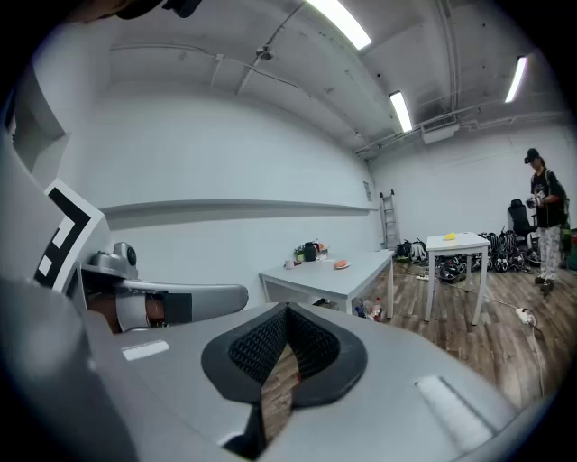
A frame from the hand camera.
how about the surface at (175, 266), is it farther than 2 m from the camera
No
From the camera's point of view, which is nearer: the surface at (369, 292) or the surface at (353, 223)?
The surface at (369, 292)
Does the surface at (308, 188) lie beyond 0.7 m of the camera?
Yes
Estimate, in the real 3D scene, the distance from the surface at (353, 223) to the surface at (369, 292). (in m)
1.37 m
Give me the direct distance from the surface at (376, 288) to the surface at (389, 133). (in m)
3.53 m
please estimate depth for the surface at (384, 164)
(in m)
3.12 m
